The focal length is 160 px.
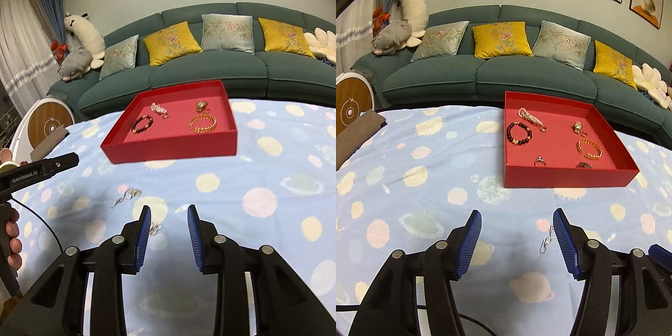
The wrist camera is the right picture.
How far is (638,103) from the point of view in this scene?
29.14 inches

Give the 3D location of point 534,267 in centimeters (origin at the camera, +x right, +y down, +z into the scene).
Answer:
(3.4, 11.7, 16.2)

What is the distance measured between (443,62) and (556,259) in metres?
1.12

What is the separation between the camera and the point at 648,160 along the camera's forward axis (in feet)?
1.01

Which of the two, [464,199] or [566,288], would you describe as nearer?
[566,288]

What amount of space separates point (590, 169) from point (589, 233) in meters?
0.09

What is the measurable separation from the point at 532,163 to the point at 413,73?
99.9 cm

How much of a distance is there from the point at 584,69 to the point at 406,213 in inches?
55.18

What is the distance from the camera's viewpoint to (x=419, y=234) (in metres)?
0.18

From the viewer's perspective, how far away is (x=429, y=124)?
13.02 inches

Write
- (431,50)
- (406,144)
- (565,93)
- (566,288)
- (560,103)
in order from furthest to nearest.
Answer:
(431,50), (565,93), (560,103), (406,144), (566,288)

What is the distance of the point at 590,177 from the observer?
8.56 inches

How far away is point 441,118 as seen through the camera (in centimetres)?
34.4

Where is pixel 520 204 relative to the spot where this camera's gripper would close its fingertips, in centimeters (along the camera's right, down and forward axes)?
(1.1, 1.1, 9.1)

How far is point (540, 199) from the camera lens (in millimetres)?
226

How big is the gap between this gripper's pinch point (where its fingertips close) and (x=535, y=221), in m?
0.09

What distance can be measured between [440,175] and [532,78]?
754 mm

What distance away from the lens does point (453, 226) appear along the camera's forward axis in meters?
0.19

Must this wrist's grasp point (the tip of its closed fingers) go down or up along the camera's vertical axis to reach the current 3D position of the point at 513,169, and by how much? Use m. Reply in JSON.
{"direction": "up", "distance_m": 0.038}

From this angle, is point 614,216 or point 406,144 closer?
point 614,216

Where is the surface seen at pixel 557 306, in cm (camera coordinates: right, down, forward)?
(5.8, 16.0, 12.6)

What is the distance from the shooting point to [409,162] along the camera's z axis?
259 mm

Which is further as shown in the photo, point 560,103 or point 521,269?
point 560,103

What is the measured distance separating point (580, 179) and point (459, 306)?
9.32 inches

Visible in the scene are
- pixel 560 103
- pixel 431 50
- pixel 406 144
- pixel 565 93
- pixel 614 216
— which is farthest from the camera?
pixel 431 50

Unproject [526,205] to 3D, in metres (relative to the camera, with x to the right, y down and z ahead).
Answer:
(0.031, 0.052, 0.219)

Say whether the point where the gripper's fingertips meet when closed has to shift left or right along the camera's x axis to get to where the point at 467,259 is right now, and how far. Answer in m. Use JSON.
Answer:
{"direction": "left", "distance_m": 0.033}
